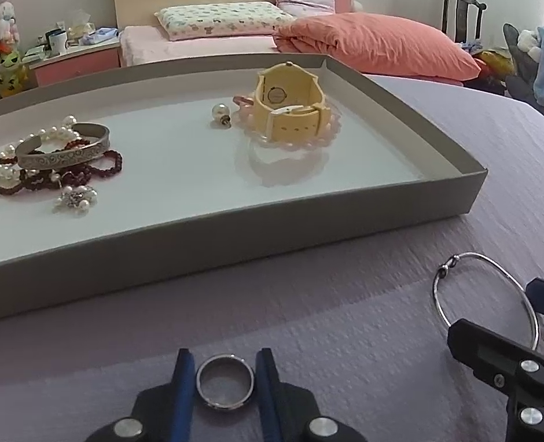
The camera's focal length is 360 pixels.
estimated depth of pixel 300,111 (inches) = 8.2
farther of pixel 326,7 and pixel 433,157 = pixel 326,7
pixel 168,37 camera range (inches) = 60.2
pixel 188,401 depth value (inches) = 3.5
pixel 290,137 depth value (inches) = 8.4
